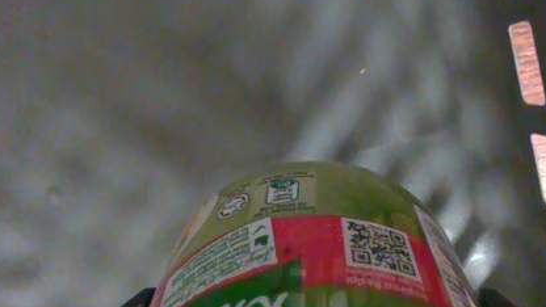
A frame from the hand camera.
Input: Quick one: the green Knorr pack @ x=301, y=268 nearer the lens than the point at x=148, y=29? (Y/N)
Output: Y
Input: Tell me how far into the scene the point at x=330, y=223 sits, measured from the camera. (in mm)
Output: 74 millimetres
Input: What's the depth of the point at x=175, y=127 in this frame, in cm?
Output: 17 centimetres
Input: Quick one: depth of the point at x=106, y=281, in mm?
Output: 190 millimetres
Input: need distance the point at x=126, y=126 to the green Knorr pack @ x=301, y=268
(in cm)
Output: 13 centimetres
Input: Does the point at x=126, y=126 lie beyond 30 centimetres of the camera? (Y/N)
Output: N
